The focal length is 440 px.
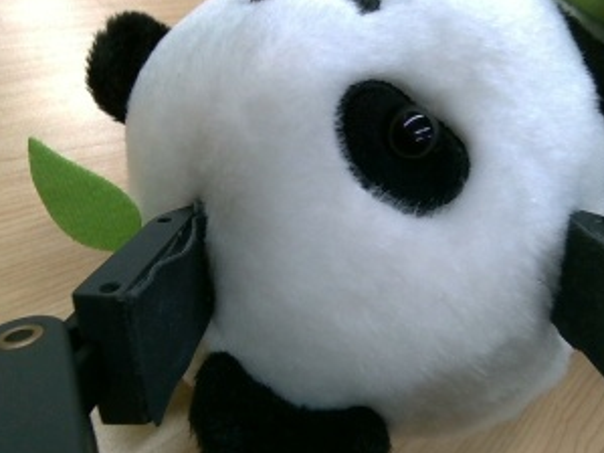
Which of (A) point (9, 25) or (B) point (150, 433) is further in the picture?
(A) point (9, 25)

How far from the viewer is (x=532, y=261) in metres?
0.08

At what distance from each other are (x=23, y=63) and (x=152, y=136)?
0.15 meters

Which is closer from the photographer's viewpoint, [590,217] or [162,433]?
[590,217]

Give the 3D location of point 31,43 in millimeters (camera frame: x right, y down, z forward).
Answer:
(-128, -86, 215)

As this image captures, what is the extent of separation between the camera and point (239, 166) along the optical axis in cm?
9.2

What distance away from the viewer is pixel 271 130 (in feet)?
0.29

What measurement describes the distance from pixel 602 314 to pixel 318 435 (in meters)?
0.05

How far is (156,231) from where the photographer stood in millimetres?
84

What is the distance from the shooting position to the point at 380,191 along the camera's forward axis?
0.08 meters

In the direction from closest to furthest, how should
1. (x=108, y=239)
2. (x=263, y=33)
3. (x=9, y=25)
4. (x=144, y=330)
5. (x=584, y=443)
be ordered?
(x=144, y=330), (x=263, y=33), (x=108, y=239), (x=584, y=443), (x=9, y=25)

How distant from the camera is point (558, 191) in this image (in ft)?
0.26

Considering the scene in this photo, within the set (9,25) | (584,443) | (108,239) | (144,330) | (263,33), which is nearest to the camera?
(144,330)

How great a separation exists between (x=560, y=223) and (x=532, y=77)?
0.097 ft

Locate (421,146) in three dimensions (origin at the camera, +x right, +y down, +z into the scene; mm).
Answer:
(21, -14, 76)

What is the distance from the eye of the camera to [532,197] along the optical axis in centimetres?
7.8

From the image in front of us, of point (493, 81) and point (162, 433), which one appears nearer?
point (493, 81)

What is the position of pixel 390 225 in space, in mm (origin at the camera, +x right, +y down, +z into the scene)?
(17, 0, 84)

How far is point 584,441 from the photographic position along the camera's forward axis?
0.14 meters

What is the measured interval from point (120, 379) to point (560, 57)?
0.329ft

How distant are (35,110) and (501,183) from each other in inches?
7.39

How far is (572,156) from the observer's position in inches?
3.12

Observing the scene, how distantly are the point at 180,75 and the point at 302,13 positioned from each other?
1.12 inches
